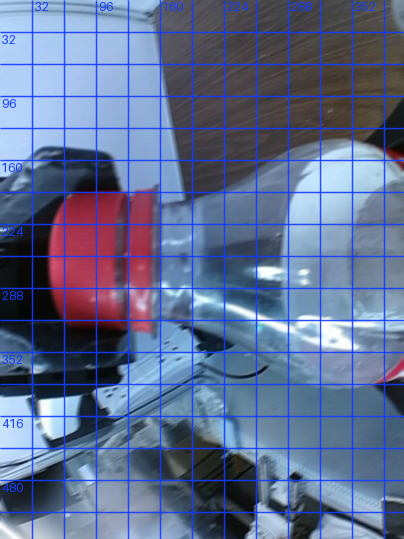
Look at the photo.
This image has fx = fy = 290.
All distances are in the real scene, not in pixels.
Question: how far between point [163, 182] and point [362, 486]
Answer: ~32.8 in

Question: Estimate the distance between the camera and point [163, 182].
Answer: ~25.4 in

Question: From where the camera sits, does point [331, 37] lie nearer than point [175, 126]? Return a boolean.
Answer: True

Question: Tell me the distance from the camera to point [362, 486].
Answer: ~16.5 in

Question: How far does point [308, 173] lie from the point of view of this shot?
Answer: ~2.4 in

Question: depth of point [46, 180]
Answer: ~2.1 in

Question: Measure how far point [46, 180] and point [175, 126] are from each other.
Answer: ~23.8 in

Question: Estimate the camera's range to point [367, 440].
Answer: ~15.7 in

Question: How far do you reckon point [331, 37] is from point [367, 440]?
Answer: ~26.2 in

